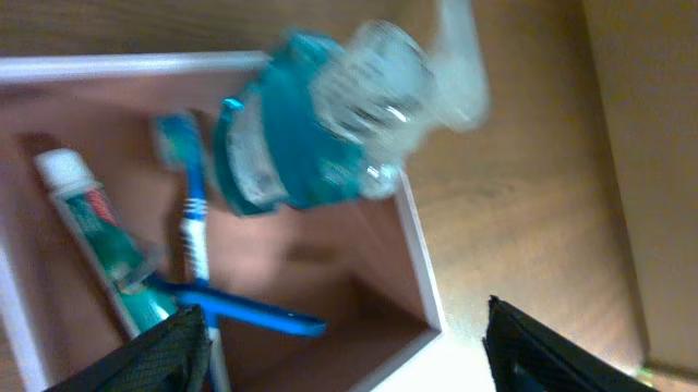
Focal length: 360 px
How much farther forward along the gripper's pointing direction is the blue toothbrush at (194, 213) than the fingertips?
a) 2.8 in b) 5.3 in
b
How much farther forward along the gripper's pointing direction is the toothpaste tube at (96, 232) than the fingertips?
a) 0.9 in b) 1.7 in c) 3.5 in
c
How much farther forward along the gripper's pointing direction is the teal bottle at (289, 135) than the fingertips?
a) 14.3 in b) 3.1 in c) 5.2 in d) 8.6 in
b
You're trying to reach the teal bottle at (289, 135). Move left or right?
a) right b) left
b
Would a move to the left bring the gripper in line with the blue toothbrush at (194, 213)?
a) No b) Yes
b
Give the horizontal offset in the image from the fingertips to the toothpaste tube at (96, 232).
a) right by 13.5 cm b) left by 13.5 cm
b
